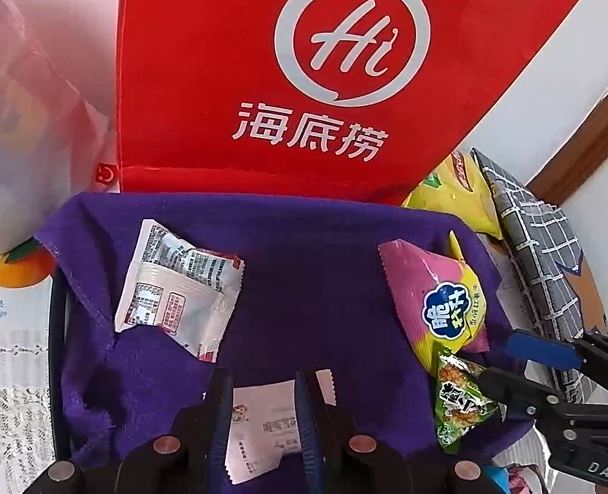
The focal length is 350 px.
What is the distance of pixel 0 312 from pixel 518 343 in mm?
339

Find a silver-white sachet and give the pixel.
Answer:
(178,288)

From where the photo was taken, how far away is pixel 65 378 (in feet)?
0.41

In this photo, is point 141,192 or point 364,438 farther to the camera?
point 141,192

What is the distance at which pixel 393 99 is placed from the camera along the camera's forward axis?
0.19 meters

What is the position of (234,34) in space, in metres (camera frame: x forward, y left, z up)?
(0.136, 0.028, 0.099)

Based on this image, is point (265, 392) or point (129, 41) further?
point (265, 392)

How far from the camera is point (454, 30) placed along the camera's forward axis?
0.492 feet

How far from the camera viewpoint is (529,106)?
395mm

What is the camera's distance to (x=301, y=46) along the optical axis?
0.15 meters

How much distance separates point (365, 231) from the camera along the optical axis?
0.28 m

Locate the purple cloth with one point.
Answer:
[325, 293]

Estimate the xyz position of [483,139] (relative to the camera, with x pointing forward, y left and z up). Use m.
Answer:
(0.434, -0.258, 0.158)

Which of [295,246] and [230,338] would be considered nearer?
[230,338]

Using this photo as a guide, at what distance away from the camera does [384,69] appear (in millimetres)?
169

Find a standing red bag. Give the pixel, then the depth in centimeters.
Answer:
(325, 10), 13.5 centimeters

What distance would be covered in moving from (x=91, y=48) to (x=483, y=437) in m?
0.42

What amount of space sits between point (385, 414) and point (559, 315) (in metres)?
0.26

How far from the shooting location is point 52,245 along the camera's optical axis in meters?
0.15

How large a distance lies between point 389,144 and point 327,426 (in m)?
0.19
